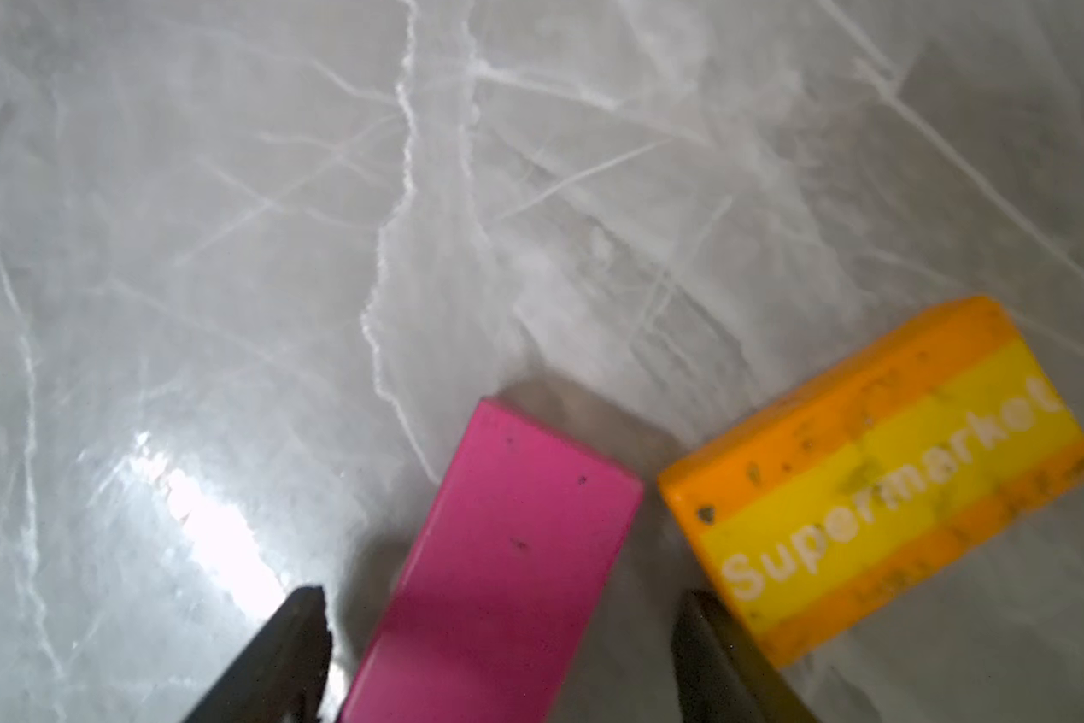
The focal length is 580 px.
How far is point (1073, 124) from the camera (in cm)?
10.3
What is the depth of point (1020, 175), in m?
0.10
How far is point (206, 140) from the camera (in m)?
0.12
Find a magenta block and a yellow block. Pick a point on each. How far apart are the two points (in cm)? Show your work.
Magenta block: at (447, 707), depth ≈ 8.7 cm
Yellow block: at (930, 439), depth ≈ 8.8 cm
Offset across the image ≈ 8.2 cm
Depth offset = 8.8 − 8.7 = 0.1 cm
Total distance = √(offset across the image² + depth offset²) = √(8.2² + 0.1²) = 8.2 cm
